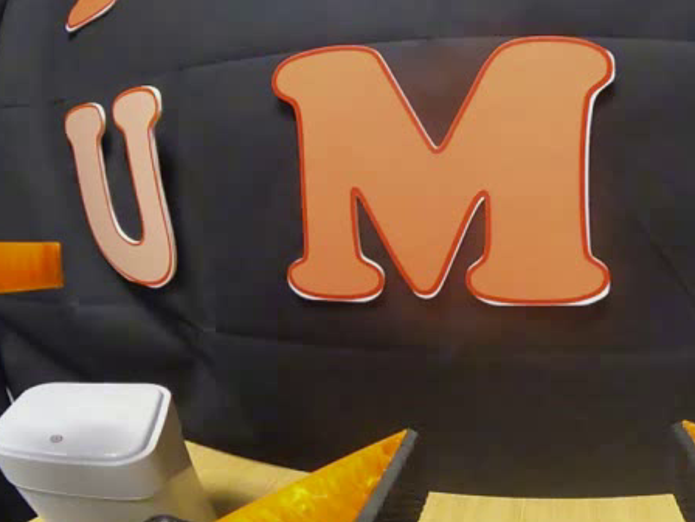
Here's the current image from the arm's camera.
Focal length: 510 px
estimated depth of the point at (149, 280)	72 cm
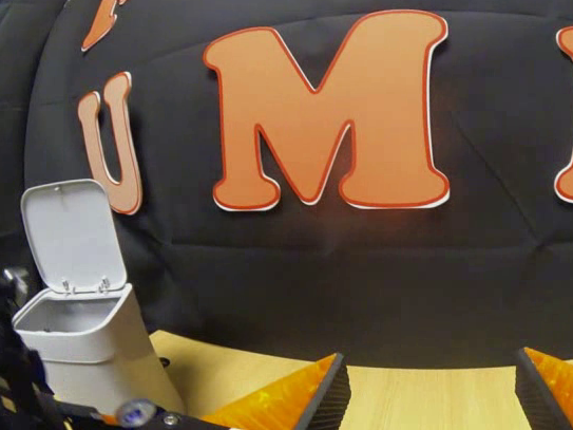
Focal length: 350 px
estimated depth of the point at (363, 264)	51 cm
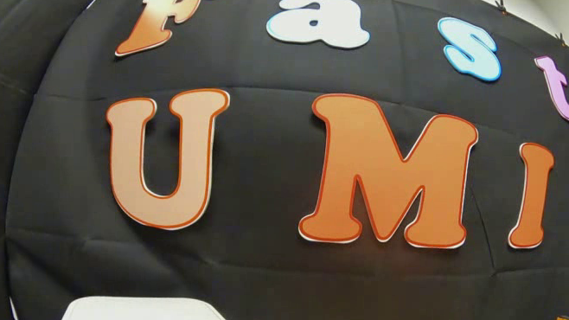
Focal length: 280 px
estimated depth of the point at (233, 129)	54 cm
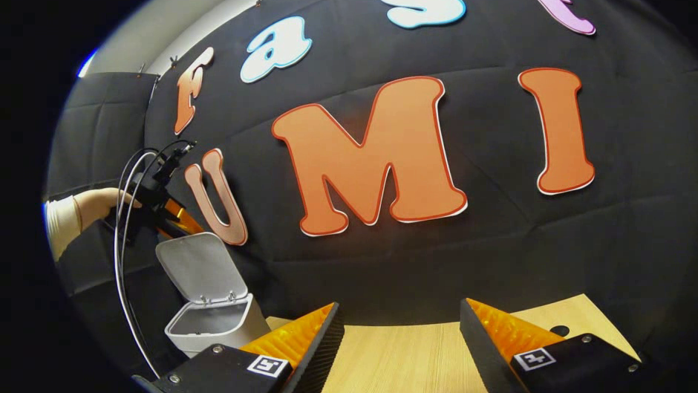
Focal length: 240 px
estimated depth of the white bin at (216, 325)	43 cm
